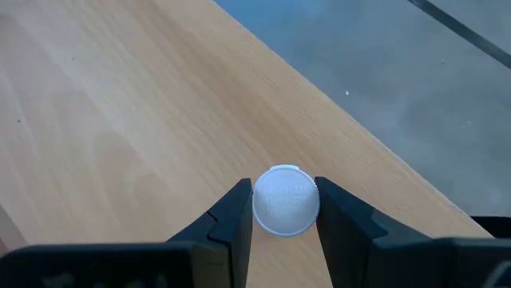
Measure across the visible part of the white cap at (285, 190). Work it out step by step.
True size ≈ 2.6 cm
Edges: (285, 165), (285, 236)
Size in pixels = 236 - 165 = 71 px
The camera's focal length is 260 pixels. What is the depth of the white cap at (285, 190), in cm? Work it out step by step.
Distance from the camera = focal length × true size / size in pixels = 260 × 2.6 / 71 = 9.5 cm
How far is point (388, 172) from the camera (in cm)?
16.0
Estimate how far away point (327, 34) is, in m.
1.325
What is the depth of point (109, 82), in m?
0.179
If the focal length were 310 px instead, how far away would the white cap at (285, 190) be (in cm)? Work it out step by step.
Distance from the camera = focal length × true size / size in pixels = 310 × 2.6 / 71 = 11.4 cm
